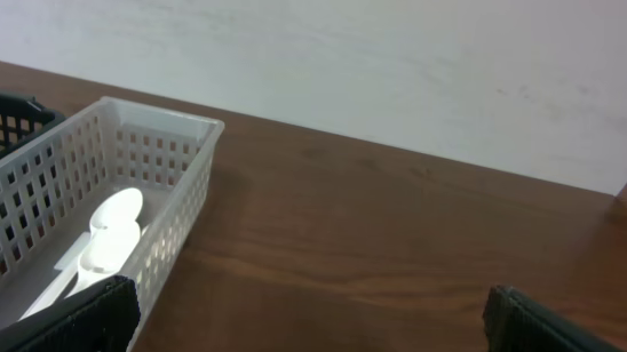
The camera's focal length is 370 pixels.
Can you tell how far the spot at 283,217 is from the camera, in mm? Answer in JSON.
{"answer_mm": 400}
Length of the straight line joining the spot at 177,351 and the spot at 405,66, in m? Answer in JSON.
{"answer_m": 0.484}
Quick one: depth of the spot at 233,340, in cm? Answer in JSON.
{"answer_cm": 26.7}
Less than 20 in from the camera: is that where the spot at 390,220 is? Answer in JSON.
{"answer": true}
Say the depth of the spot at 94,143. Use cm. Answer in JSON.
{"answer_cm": 34.4}
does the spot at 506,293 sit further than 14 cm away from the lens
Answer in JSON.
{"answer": false}
